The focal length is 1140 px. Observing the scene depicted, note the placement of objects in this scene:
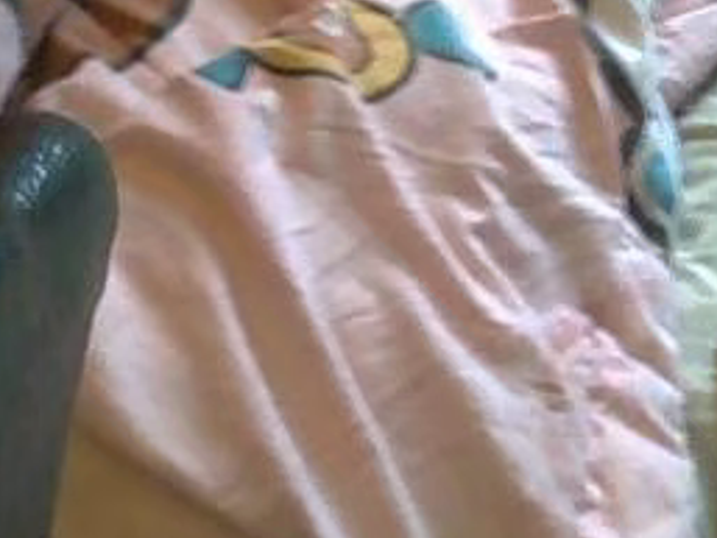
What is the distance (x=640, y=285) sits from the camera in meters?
0.451

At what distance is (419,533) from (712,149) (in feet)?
0.955

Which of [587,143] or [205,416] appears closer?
[205,416]

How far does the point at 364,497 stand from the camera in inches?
13.72

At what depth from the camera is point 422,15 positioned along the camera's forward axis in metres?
0.474

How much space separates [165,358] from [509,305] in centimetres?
12.6

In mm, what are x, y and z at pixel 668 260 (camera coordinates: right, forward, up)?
(130, 481, 4)

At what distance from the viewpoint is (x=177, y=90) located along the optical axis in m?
0.403

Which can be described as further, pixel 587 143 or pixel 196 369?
pixel 587 143

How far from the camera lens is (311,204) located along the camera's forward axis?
399 millimetres

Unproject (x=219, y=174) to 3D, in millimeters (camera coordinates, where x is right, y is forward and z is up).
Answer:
(-47, 379, 32)

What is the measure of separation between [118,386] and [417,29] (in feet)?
0.683

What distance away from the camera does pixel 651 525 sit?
37.4cm

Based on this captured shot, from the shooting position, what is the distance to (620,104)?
48.1 centimetres

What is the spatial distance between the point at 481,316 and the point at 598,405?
0.188ft

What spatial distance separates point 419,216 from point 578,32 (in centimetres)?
14.3

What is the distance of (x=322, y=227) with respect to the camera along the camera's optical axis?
0.396 m

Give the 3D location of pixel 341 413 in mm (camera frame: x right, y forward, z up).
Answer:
(-6, 357, -44)

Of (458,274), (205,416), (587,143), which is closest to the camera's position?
(205,416)

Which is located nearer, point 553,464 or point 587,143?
point 553,464

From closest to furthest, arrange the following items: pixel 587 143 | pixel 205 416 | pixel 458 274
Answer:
pixel 205 416 < pixel 458 274 < pixel 587 143

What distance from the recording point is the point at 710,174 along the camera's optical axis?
0.541 m

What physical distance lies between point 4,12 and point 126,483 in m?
0.248
